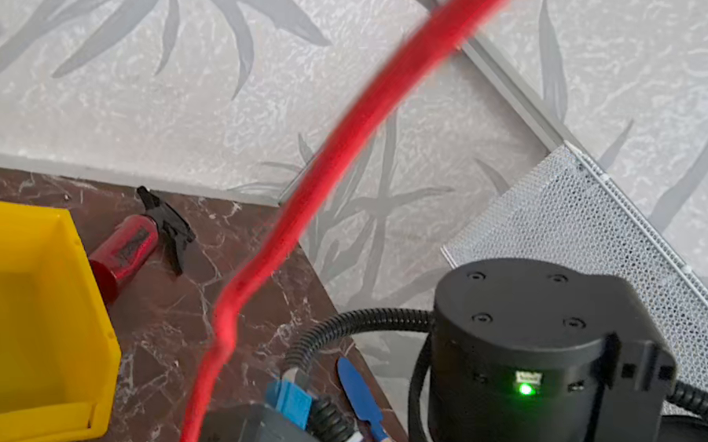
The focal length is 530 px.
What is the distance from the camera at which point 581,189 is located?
0.70 m

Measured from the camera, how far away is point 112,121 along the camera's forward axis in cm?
61.5

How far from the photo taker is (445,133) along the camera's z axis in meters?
0.84

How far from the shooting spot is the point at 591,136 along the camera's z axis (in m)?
0.75

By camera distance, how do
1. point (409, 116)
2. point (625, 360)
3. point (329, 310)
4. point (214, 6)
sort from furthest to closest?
point (409, 116) > point (329, 310) > point (214, 6) > point (625, 360)

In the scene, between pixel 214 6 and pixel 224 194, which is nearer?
pixel 214 6

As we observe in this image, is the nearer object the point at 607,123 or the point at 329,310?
the point at 607,123

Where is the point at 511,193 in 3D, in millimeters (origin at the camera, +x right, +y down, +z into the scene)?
(177, -25, 679)

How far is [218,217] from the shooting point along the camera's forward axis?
746 millimetres

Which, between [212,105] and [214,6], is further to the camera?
[212,105]

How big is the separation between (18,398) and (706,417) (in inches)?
16.84

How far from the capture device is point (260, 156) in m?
0.85

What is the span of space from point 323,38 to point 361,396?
1.481ft

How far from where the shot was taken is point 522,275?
212 millimetres

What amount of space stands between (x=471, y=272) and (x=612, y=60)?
24.51 inches

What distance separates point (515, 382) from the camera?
177 mm

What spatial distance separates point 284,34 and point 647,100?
43.8cm

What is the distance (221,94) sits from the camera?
2.289ft

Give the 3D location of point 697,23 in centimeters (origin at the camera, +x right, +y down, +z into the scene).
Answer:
(37.1, -19.9, 70.5)

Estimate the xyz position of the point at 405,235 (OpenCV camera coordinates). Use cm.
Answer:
(7.2, 2.5, 86.5)

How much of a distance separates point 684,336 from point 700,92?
258mm

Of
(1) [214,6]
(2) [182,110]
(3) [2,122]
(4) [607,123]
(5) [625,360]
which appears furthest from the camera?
(4) [607,123]

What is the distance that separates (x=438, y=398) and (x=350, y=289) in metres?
0.71
